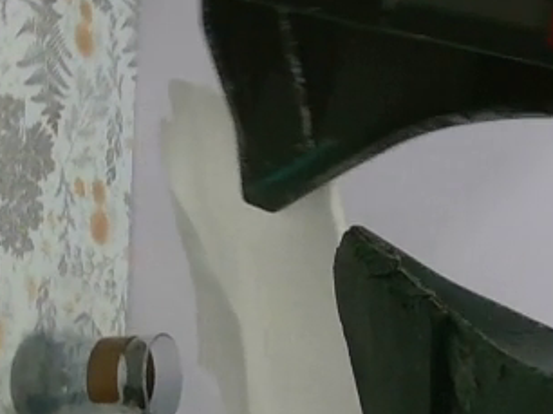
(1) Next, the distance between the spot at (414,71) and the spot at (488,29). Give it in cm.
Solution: 3.4 cm
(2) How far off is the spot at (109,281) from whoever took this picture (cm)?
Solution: 77.9 cm
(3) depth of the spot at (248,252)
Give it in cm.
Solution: 21.6 cm
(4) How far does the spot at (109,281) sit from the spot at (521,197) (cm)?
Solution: 43.4 cm
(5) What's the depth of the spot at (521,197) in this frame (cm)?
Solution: 72.6 cm
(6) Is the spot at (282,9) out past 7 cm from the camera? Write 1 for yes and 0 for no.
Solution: 1
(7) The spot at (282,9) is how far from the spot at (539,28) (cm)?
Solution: 6.0 cm
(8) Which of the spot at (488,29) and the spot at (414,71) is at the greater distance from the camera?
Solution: the spot at (414,71)
